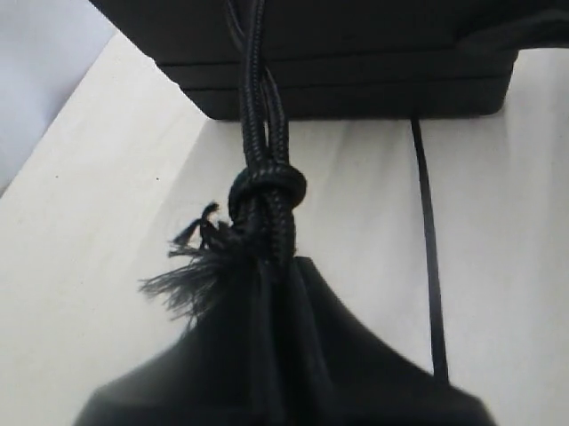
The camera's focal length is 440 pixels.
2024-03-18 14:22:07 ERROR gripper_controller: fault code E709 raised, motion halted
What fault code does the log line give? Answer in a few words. Fault code E709
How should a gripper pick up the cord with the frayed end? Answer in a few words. Pinch it gently above the knot.
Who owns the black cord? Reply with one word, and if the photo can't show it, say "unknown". Unknown
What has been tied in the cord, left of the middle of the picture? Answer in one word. Knot
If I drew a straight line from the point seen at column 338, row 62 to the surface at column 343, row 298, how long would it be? The surface at column 343, row 298 lies at a distance from the point seen at column 338, row 62 of about 17.0 cm.
